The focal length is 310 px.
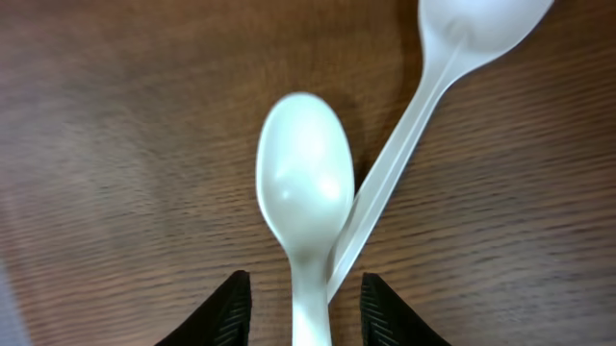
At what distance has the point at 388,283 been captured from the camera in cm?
11.9

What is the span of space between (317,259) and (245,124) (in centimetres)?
5.4

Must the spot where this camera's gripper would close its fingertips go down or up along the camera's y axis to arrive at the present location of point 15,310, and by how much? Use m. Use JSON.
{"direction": "down", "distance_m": 0.023}

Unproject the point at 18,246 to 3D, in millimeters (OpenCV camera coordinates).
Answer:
(-115, 30, 124)

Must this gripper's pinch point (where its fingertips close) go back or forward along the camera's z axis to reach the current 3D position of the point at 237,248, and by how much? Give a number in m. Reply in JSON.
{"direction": "forward", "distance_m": 0.025}

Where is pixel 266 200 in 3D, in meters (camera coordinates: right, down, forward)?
(-0.013, 0.010, 0.106)

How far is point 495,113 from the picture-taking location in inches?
4.24

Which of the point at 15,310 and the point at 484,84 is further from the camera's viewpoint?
the point at 15,310

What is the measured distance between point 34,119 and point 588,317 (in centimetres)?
22.2

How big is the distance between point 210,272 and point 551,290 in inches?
5.12

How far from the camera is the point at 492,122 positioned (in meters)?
0.11

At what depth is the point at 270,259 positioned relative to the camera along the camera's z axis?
12.0cm

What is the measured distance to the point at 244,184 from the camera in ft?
0.38

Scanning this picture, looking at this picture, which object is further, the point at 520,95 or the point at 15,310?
the point at 15,310

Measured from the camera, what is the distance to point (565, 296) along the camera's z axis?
116 mm

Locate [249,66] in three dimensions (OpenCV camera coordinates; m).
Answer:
(-0.019, -0.037, 0.109)

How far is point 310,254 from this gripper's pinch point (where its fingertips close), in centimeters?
1.5

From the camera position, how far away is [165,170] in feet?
0.38

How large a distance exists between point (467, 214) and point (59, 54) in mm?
159

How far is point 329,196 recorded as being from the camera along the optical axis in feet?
0.35

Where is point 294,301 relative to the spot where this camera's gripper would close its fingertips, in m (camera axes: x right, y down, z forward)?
(-0.004, 0.013, 0.021)

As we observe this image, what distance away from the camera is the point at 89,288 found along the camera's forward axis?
4.93 inches

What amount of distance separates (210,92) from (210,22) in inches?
0.94

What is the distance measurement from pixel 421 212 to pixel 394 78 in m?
0.05
